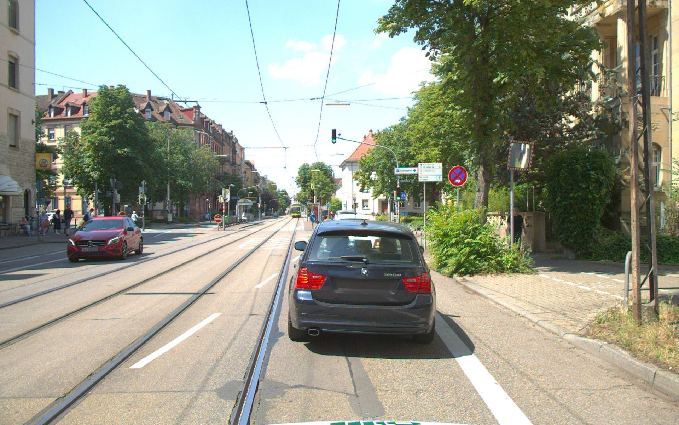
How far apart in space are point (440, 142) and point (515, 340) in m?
36.0

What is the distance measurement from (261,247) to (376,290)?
64.7 feet

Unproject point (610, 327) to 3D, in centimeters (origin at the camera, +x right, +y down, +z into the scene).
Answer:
(349, 148, 751)

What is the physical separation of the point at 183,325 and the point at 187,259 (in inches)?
460

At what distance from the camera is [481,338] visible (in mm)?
7285

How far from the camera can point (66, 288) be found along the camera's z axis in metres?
11.7

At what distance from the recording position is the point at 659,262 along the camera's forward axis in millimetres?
7190

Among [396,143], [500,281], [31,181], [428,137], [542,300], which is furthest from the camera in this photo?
[396,143]

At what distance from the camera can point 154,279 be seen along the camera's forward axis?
1329 centimetres

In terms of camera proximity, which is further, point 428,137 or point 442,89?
point 428,137

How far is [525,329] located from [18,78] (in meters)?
37.4

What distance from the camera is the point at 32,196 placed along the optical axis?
123 feet

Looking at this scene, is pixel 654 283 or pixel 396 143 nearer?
pixel 654 283

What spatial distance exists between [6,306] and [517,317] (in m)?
8.45

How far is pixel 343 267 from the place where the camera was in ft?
20.0

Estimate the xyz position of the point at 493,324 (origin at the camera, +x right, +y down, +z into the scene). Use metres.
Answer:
(2.18, 1.61, 8.38)

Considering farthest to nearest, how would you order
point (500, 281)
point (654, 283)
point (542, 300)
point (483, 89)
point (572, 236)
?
point (572, 236) → point (483, 89) → point (500, 281) → point (542, 300) → point (654, 283)

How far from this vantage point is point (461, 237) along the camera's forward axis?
15329 millimetres

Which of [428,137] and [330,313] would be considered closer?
[330,313]

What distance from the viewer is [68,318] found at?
833 centimetres

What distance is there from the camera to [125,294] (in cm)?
1083

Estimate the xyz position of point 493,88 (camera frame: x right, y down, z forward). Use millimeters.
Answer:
(3876, -3016, 14933)

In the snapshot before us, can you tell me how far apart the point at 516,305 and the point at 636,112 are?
4.05 m
